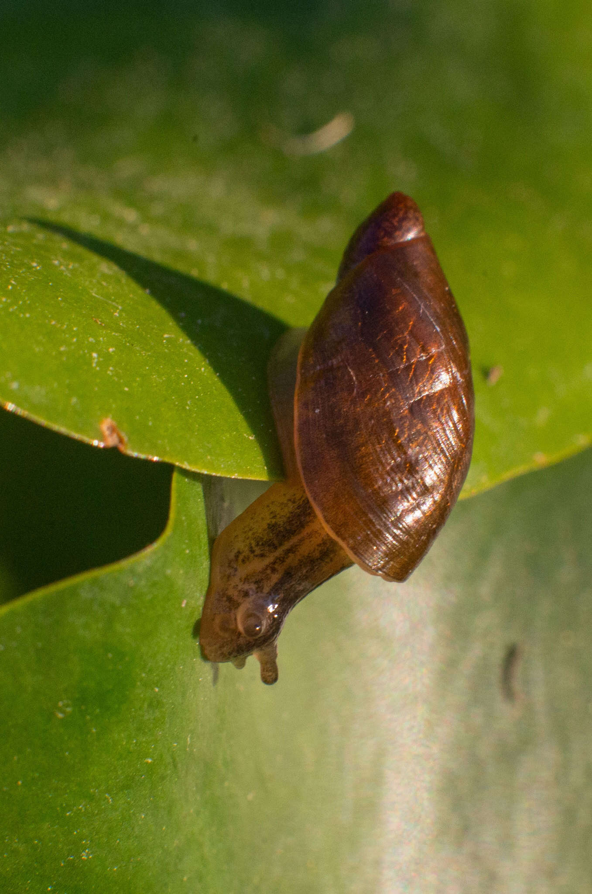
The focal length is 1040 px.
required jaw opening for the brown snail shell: 0.6 cm
